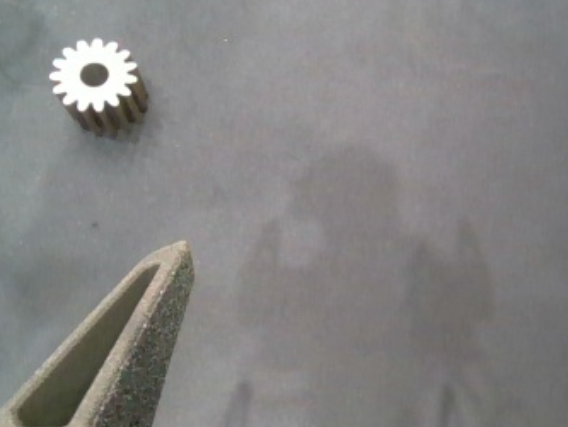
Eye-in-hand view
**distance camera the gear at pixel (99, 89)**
About 27.6 cm.

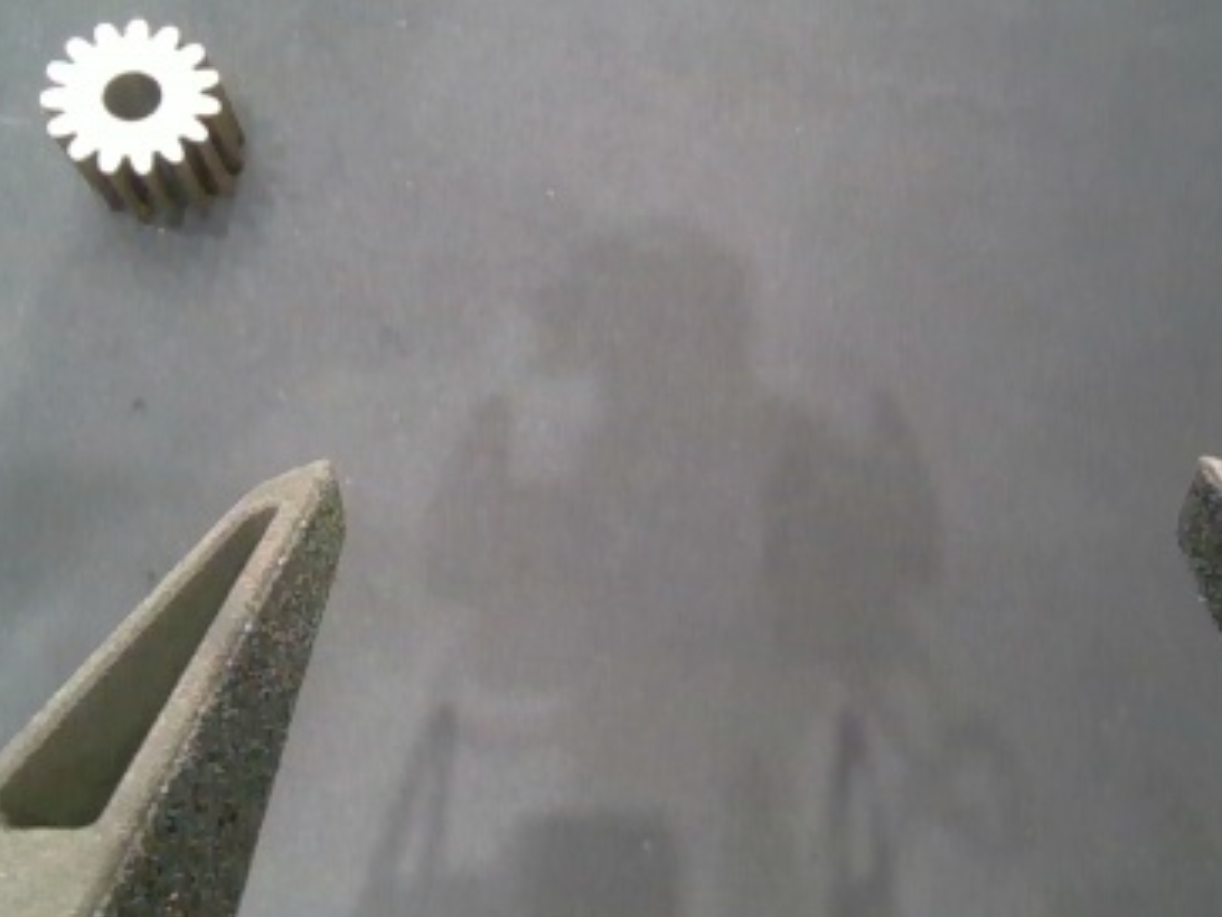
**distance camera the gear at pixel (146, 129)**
About 26.6 cm.

